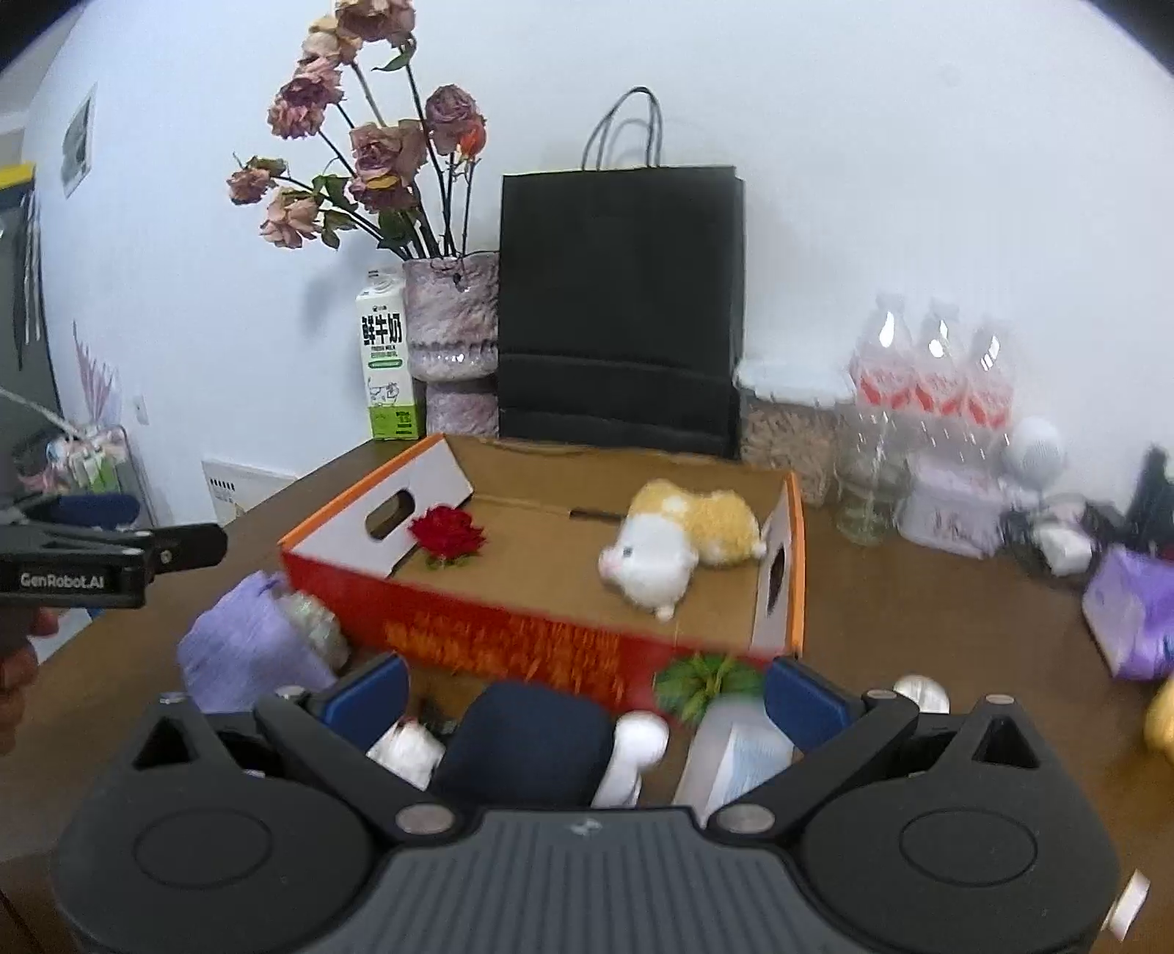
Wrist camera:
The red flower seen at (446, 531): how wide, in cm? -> 4.6 cm
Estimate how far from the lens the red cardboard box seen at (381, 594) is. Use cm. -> 30.7 cm
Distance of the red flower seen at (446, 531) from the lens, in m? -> 0.435 m
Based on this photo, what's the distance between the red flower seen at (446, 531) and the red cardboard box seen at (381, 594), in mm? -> 133 mm
